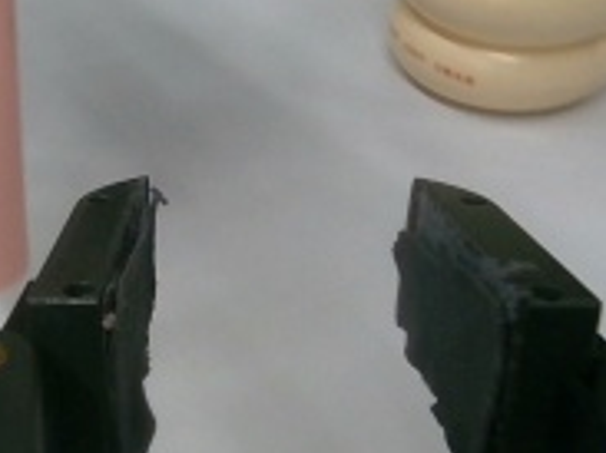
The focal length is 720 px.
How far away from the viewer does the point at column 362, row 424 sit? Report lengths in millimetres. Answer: 221 mm.
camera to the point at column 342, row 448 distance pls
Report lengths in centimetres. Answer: 21.6 cm.
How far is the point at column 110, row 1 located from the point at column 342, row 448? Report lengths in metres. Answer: 0.288 m.
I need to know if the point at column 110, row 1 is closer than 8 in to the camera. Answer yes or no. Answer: No.
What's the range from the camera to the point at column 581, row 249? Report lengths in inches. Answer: 10.6 in.
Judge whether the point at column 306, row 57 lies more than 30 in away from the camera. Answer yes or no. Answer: No.
